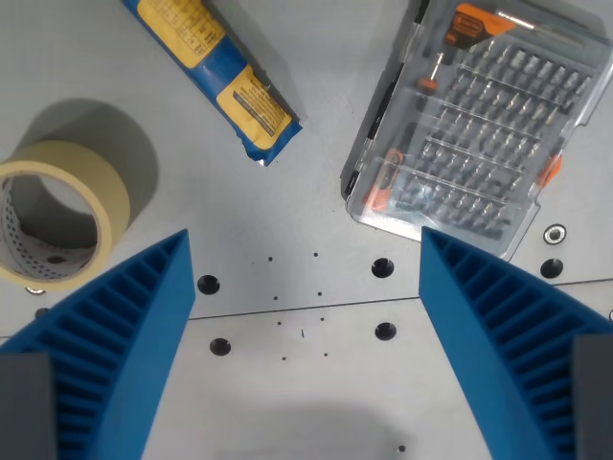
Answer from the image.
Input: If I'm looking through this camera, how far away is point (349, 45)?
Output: 0.391 m.
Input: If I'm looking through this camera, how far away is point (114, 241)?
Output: 0.407 m.
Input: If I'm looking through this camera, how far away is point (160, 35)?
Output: 0.363 m.
